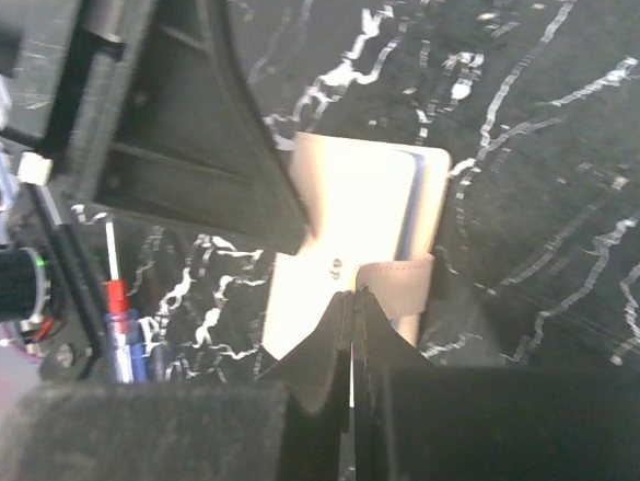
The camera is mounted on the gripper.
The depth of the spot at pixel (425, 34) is 192 millimeters.
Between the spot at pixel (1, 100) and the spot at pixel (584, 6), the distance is 560 millimeters.
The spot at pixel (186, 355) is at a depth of 311 millimeters.
